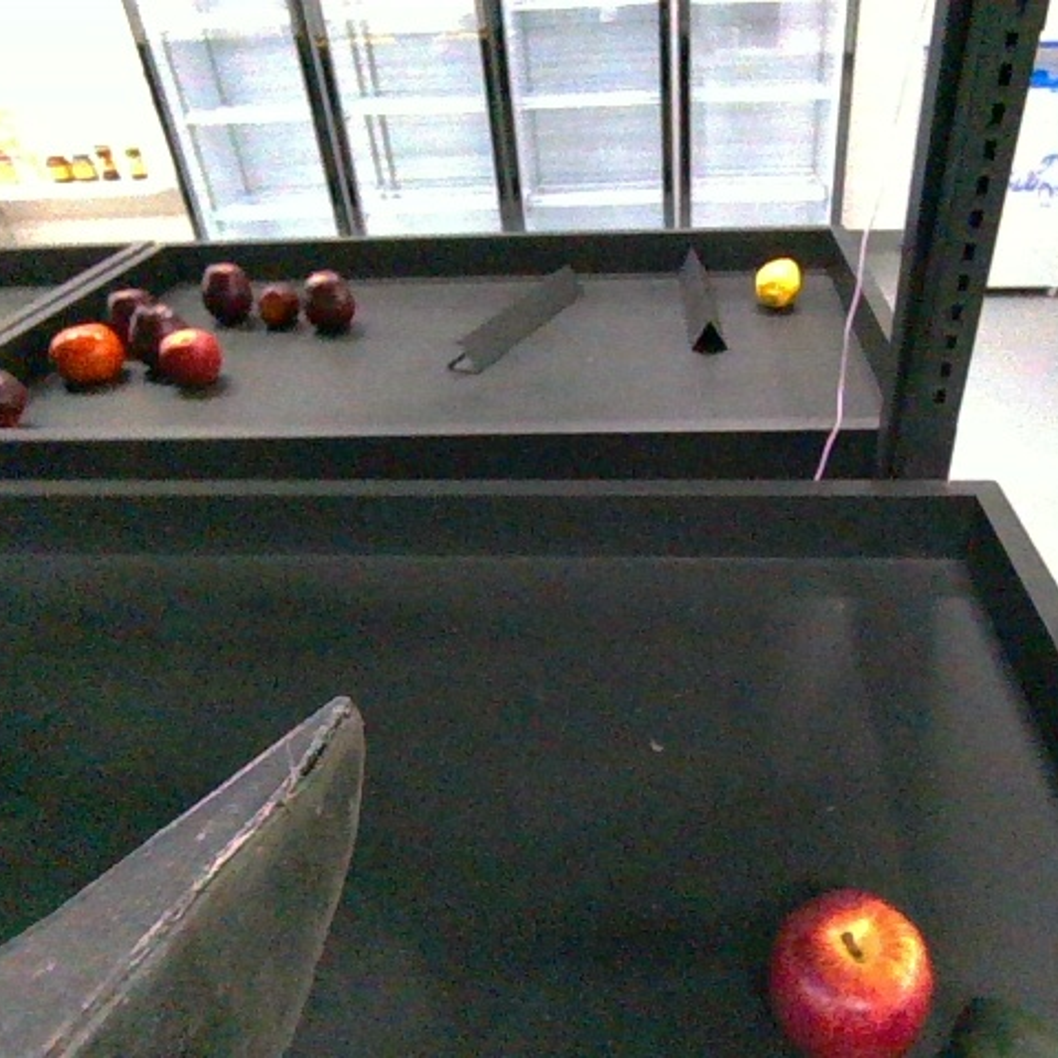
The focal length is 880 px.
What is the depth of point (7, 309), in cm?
144.1
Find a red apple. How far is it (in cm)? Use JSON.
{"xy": [849, 975], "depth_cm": 41.6}
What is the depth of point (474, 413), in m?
1.070
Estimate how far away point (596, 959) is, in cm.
49.2
